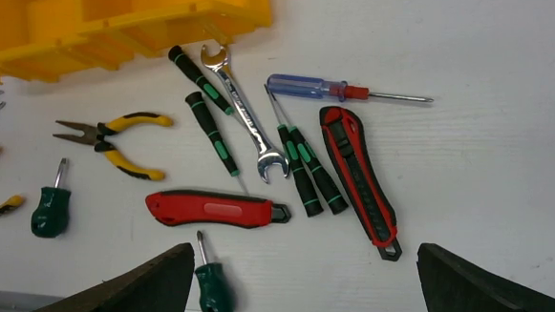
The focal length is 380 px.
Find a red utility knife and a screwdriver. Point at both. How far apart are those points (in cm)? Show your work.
Red utility knife: at (173, 208), depth ≈ 39.6 cm
Screwdriver: at (281, 84), depth ≈ 37.4 cm
Gap across the image ≈ 17.0 cm
Depth gap = 39.6 − 37.4 = 2.2 cm
Total distance = √(gap across the image² + depth gap²) = √(17.0² + 2.2²) = 17.1 cm
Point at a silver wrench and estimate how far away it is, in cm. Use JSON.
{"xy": [268, 156], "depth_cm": 38.8}
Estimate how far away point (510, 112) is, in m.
0.334
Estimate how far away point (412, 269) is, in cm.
35.6
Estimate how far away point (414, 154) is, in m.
0.355
